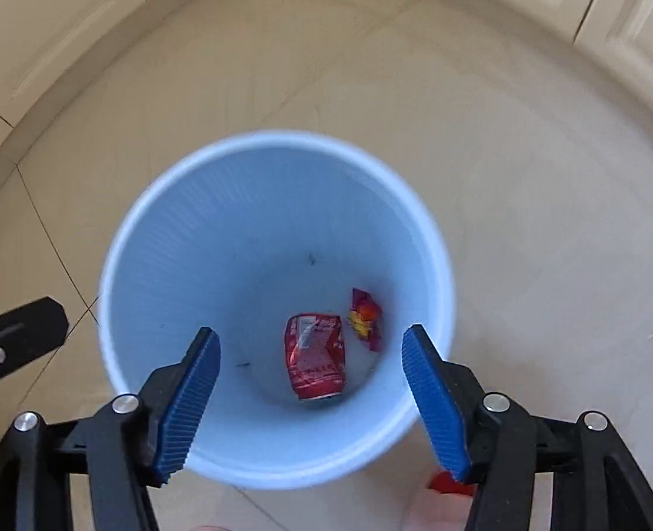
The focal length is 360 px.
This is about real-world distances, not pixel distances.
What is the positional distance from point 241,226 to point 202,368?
9.92 inches

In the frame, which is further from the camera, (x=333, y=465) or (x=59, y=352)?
(x=59, y=352)

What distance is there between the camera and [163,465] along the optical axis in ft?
0.209

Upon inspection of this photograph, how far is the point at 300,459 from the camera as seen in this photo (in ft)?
0.769

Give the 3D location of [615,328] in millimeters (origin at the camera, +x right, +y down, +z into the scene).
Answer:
(448, 105, 426)

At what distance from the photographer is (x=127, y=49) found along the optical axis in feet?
2.211

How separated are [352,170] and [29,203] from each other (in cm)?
73.7

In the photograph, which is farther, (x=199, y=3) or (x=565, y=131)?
(x=199, y=3)

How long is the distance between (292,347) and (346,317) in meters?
0.077

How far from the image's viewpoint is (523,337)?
17.32 inches

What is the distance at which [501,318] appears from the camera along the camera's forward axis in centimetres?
45.0

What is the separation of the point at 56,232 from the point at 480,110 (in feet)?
2.624

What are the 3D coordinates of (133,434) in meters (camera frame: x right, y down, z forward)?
(-0.042, 0.038, 0.067)

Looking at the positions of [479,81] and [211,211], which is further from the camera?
[479,81]

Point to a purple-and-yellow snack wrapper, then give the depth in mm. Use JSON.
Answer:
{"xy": [365, 321], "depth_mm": 434}

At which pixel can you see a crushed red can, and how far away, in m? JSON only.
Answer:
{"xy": [315, 358], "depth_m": 0.422}

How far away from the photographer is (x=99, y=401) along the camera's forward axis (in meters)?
0.456

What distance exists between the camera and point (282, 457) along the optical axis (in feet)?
0.822

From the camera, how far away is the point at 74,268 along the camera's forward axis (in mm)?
522

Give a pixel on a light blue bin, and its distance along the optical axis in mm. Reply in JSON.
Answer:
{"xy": [145, 242], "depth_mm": 262}
